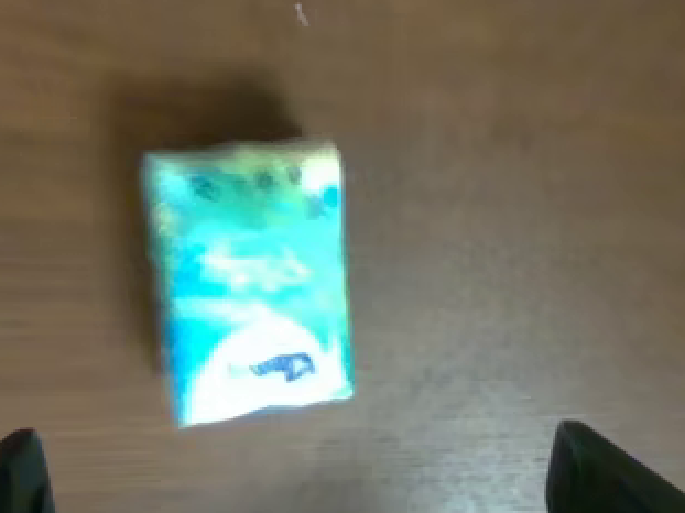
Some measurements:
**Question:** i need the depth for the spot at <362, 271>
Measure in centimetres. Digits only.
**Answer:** 22.6

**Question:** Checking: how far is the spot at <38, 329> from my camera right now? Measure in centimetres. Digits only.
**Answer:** 20.1

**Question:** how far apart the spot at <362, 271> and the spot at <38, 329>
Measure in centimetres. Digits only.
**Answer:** 9.7

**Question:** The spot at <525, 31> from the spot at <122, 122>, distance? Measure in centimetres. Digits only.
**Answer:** 12.6

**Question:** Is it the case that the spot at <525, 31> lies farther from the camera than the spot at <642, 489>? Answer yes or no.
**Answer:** yes

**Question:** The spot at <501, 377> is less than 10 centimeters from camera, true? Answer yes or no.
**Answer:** no

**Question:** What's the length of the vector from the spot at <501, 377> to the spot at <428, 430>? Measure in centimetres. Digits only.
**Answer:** 3.1

